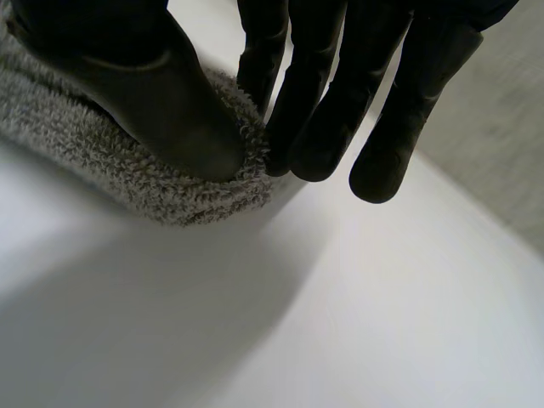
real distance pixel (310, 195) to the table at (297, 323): 12.0 cm.
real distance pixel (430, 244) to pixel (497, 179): 33.8 cm.
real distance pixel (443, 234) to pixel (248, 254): 28.4 cm.
